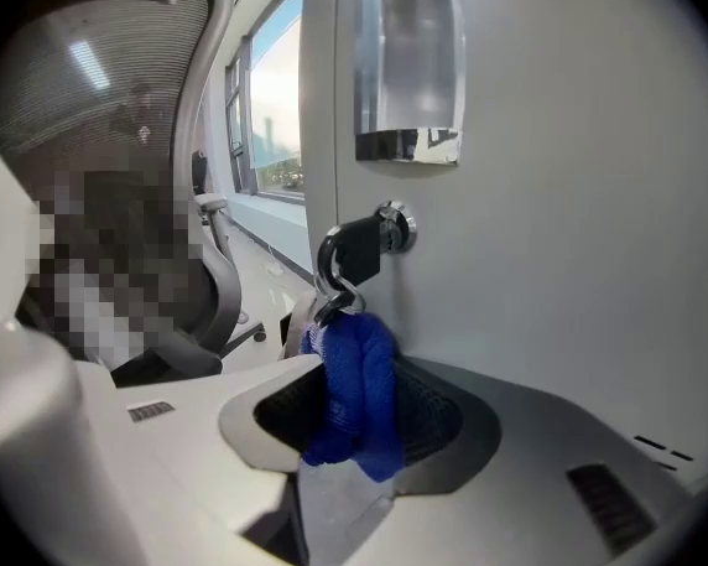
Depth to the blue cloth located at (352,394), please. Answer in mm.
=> Roughly 86 mm from the viewpoint.
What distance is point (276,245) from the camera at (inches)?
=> Estimated at 56.2 in.
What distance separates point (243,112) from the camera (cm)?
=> Estimated at 168.1 cm.
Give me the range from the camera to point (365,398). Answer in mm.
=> Roughly 88 mm from the viewpoint.
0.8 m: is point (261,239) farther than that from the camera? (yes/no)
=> yes
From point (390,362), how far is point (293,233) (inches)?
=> Straight line: 45.6 in.
